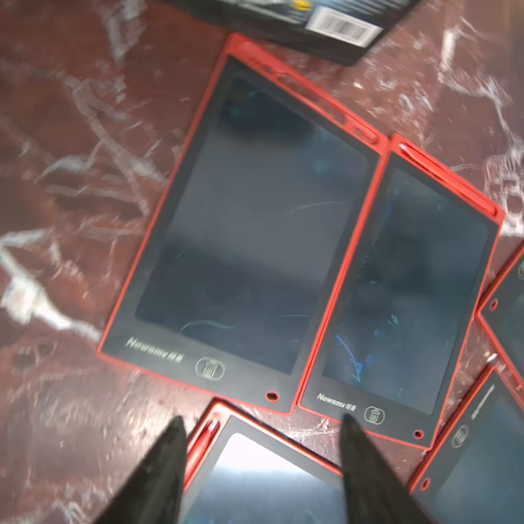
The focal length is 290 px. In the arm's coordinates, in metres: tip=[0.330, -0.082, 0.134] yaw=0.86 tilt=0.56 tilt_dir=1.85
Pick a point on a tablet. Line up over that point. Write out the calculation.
Tablet: pixel (383, 364)
Spot straight below the gripper: (207, 337)
Offset right in the picture ≈ 0.147 m
Offset up in the picture ≈ -0.033 m
Picture right, in the arm's axes = (cos(yaw), sin(yaw)) = (cos(0.86), sin(0.86)) = (0.652, 0.758)
Picture up, in the arm's axes = (-sin(yaw), cos(yaw)) = (-0.758, 0.652)
Move = offset right × picture right + offset up × picture up = 0.147 × (0.652, 0.758) + (-0.033) × (-0.758, 0.652) = (0.121, 0.090) m
Target = tip + move = (0.330, -0.082) + (0.121, 0.090) = (0.451, 0.008) m
Distance to move = √(0.121² + 0.090²) = 0.151 m
Lined up before moving (within 0.02 m)? 0.151 ≥ 0.02, so no
